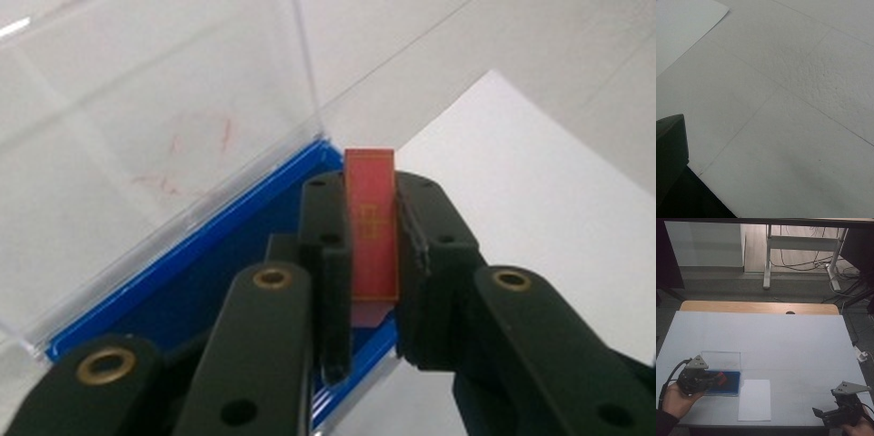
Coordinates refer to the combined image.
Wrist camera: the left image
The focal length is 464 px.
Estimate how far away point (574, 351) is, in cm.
6.4
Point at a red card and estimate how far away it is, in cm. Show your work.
Location: (369, 220)
Edge pixels: (368, 148), (375, 325)
Size in the image = √((375 - 368)² + (325 - 148)²) = 177 px
Physical size ≈ 4.4 cm
Distance from the camera = focal length × physical size / size in the image = 464 × 4.4 / 177 = 11.5 cm
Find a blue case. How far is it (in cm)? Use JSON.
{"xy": [205, 264], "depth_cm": 17.3}
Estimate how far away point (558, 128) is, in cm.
24.2
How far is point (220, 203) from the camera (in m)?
0.199
